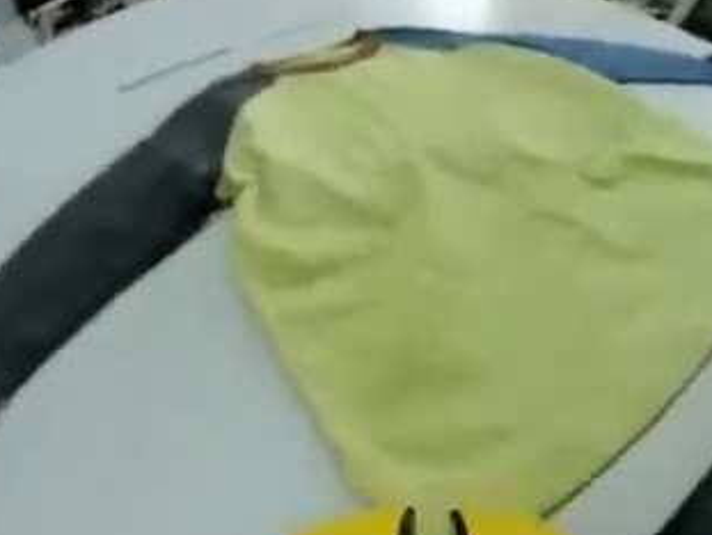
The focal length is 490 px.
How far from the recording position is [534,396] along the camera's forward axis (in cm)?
17.9

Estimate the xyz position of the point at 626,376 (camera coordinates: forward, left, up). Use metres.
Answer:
(0.178, -0.113, -0.045)

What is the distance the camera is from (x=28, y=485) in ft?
0.575

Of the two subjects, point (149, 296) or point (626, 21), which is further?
point (626, 21)

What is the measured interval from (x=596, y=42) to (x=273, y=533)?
559mm

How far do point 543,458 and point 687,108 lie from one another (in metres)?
0.377

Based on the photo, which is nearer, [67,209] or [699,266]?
[699,266]

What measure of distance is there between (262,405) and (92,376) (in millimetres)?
98

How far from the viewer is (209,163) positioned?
32.0 centimetres

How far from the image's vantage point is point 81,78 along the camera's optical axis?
550 mm

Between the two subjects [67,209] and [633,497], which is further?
[67,209]

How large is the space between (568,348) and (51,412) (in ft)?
0.826

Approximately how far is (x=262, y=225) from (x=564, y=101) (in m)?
0.259

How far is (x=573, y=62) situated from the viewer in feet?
1.325

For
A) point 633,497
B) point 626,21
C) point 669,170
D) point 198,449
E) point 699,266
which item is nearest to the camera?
point 633,497

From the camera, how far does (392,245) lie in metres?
0.251

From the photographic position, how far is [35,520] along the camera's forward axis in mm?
162

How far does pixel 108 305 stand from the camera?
0.243 metres

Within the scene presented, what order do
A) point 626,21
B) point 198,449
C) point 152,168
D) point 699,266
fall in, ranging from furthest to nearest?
point 626,21, point 152,168, point 699,266, point 198,449

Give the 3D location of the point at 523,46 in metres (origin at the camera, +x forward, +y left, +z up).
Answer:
(0.437, -0.161, 0.228)

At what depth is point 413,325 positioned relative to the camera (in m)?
0.212

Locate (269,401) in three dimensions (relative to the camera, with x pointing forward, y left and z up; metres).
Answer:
(0.197, 0.037, -0.055)

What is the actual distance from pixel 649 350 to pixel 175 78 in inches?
19.54
